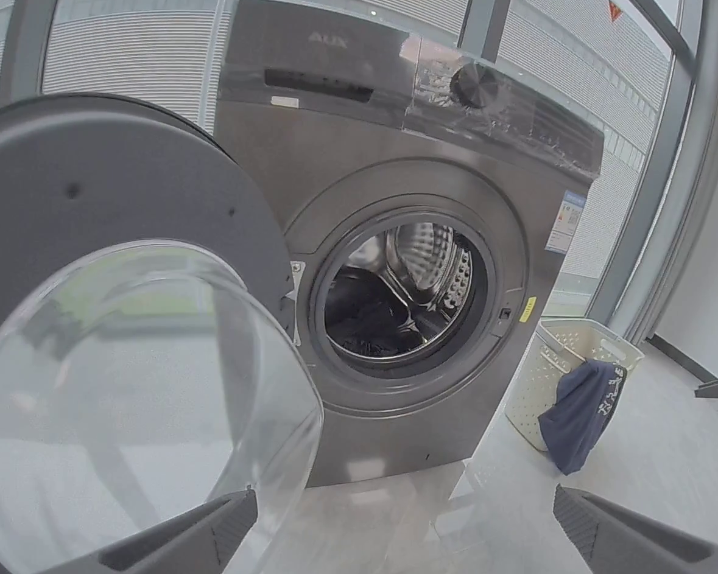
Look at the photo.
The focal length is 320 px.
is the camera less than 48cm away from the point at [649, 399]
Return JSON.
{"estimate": false}
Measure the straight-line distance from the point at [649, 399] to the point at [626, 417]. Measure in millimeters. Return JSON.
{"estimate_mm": 345}
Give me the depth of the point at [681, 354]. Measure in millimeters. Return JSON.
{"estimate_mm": 1551}
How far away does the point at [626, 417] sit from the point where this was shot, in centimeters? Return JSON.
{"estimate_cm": 99.4}
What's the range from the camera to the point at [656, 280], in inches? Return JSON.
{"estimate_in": 59.3}
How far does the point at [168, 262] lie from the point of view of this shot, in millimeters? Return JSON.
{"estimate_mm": 199}
